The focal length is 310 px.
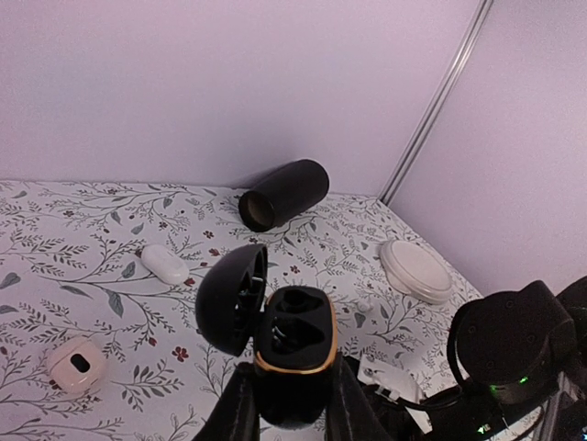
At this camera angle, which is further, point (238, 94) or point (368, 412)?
point (238, 94)

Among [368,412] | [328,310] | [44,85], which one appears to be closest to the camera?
[368,412]

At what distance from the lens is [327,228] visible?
2.076 feet

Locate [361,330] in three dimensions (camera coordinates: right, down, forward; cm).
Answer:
(10.1, 16.2, 42.0)

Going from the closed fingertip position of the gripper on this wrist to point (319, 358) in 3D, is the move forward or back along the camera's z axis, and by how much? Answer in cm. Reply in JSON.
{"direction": "back", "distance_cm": 2.0}

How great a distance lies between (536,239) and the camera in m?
0.608

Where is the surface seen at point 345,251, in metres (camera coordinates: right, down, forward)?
(0.104, 0.066, 0.587)

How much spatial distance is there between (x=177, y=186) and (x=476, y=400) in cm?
53.1

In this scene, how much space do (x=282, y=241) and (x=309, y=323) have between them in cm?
44.9

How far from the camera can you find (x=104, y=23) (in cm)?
31.8

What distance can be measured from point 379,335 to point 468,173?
0.568 meters

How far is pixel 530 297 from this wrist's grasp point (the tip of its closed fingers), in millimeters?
148

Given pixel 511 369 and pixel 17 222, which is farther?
pixel 17 222

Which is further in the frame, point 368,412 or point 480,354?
point 480,354

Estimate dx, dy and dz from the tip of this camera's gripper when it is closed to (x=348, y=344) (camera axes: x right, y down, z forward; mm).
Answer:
(76, 118, 292)

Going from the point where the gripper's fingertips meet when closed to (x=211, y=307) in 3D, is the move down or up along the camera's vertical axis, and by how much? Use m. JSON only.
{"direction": "up", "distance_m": 0.030}

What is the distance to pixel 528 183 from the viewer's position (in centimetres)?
62.4

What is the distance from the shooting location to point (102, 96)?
37.9 centimetres

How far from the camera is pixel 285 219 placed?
535 millimetres

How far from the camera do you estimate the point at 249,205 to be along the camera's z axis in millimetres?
513

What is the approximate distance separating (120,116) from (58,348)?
0.347 m

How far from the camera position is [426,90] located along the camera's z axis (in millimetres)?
766

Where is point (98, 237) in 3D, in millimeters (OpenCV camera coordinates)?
(-251, 28, 356)

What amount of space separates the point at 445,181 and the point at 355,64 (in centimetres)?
43.2

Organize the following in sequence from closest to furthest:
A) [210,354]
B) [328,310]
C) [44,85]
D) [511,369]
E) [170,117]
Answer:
[328,310]
[511,369]
[210,354]
[44,85]
[170,117]

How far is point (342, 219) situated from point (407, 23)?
0.483 meters

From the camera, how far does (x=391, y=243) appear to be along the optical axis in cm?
63.9
